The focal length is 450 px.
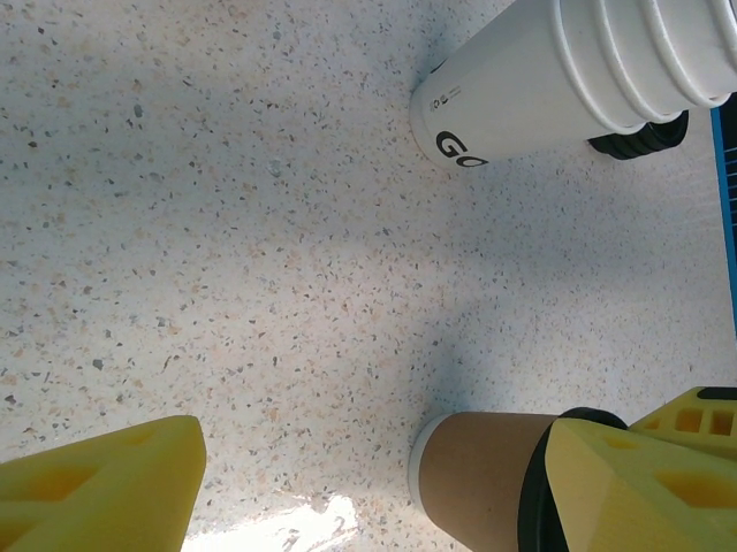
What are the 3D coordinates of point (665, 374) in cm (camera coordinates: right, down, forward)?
(30.1, 10.1, 45.0)

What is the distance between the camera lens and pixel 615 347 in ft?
1.306

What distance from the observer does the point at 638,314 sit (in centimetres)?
42.9

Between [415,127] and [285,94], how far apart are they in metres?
0.084

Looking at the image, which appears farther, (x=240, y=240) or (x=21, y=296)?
(x=240, y=240)

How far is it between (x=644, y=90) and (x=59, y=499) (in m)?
0.220

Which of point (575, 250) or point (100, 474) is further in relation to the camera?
point (575, 250)

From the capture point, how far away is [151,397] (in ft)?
0.590

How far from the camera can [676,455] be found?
72 mm

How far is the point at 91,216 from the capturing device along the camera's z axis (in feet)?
0.571

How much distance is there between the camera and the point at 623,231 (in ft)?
1.409

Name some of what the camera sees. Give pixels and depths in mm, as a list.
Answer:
- brown cup wall [479,473]: 205 mm

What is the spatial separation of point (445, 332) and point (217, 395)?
0.465 ft

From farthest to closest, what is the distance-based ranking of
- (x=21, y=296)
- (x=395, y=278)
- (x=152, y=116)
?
(x=395, y=278)
(x=152, y=116)
(x=21, y=296)

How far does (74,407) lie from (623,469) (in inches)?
7.02

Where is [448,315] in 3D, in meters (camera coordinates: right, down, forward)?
(0.050, 0.025, 0.282)

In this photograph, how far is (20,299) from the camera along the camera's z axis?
159 mm

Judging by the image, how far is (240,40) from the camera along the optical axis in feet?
0.715
